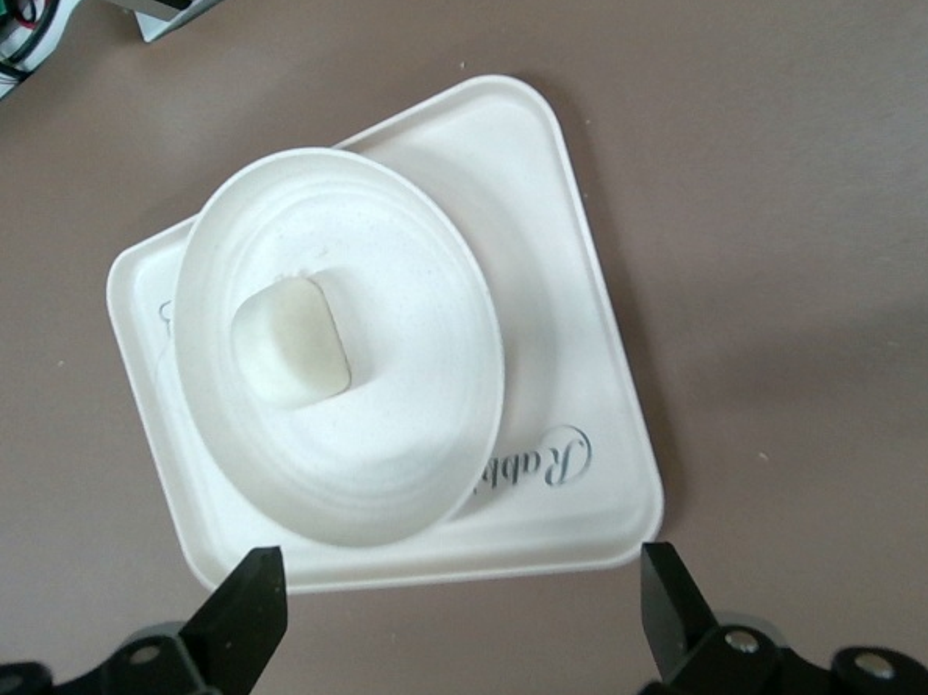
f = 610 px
Prompt: How far to the side of the end effector does the tray @ (567, 497) lie, in cm?
Response: Right: 4.2 centimetres.

Prompt: Is the gap between the fingertips and the plate @ (363, 466) smaller than 9.3 centimetres? (yes/no)
Response: No.

Prompt: How far in front of the tool tip does the tray @ (567, 497) sit along the gripper's pointing direction, ignoring sideways offset, in cm?
Response: About 11.3 centimetres.

